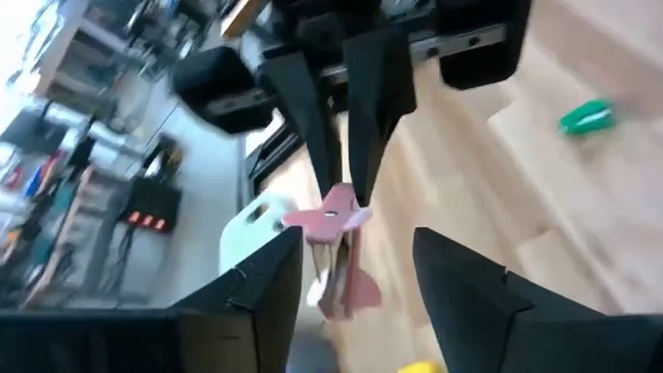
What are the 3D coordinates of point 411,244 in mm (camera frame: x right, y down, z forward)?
(90, 63, 388)

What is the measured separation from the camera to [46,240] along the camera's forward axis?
112.82 inches

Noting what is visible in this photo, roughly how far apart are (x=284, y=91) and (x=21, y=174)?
430.0 centimetres

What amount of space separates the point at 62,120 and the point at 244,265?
15.525 ft

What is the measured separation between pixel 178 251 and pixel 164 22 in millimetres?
3348

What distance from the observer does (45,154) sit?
332.5 cm

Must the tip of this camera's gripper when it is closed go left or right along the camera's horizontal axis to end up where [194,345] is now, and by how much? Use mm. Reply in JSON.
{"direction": "left", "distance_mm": 26}

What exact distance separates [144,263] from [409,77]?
387.9cm

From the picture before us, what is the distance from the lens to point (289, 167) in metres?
0.637

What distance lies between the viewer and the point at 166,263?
325.0 cm

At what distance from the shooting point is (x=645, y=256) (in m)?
0.245

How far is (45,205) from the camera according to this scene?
10.324ft

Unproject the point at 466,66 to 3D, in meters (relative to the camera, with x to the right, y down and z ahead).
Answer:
(0.076, -0.070, 0.190)

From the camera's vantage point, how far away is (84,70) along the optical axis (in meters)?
4.200

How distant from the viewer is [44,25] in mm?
3909

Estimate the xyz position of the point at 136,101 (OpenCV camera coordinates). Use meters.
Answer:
(-2.752, -1.235, 4.634)

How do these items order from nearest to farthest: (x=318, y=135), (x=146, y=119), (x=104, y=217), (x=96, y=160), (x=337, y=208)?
(x=337, y=208) → (x=318, y=135) → (x=104, y=217) → (x=96, y=160) → (x=146, y=119)

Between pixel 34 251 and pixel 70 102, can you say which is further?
pixel 70 102

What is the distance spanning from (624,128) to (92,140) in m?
4.622

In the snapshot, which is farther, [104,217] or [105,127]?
[105,127]

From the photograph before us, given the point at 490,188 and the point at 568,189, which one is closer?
the point at 568,189

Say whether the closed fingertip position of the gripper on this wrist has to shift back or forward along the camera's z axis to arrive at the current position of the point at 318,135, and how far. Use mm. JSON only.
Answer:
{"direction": "forward", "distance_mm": 50}

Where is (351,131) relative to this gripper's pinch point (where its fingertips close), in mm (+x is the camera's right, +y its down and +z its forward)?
(-2, -46, 46)

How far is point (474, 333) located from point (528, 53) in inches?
15.74

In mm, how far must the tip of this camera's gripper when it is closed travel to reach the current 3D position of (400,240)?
302

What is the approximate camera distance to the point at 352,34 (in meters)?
0.175

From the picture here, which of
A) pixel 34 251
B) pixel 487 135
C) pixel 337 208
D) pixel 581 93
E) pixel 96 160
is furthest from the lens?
pixel 96 160
